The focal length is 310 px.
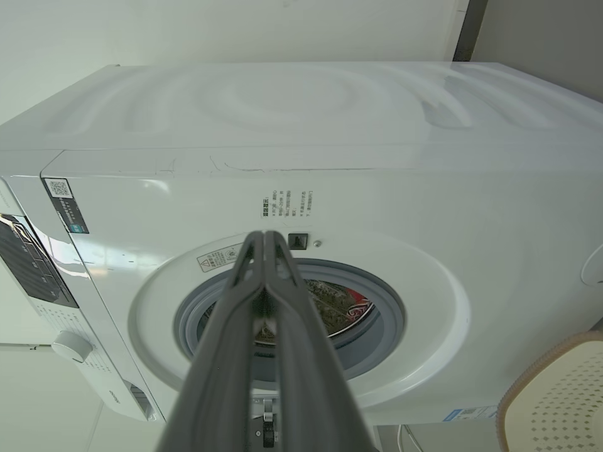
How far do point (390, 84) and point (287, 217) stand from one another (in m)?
0.397

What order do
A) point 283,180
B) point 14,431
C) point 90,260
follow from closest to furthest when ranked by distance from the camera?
point 283,180, point 90,260, point 14,431

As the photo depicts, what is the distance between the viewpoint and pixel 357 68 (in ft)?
2.253

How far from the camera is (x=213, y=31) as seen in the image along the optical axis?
716mm

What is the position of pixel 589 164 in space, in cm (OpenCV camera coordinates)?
(28.1, -6.1, 32.6)

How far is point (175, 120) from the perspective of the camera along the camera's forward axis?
1.210 feet

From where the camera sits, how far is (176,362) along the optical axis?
49.9cm

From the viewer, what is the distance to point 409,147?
1.099ft

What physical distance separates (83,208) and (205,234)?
0.122 m

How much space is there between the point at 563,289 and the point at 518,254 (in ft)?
0.387

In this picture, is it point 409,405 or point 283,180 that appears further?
point 409,405

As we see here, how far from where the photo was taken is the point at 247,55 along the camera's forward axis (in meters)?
0.759

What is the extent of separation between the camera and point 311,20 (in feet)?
2.389

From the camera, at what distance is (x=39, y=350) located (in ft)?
4.297

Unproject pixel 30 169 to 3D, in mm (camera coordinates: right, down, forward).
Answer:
(-253, -53, 255)

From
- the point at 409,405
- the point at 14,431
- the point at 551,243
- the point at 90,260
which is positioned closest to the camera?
the point at 90,260

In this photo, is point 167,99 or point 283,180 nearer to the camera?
point 283,180

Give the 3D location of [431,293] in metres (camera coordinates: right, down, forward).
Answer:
(0.173, 0.091, 0.441)

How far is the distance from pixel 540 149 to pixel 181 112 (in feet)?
1.375

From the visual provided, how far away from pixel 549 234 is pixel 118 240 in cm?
46.9

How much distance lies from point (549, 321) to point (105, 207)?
0.604 m

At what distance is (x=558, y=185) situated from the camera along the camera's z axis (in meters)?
0.325

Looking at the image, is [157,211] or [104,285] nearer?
[157,211]
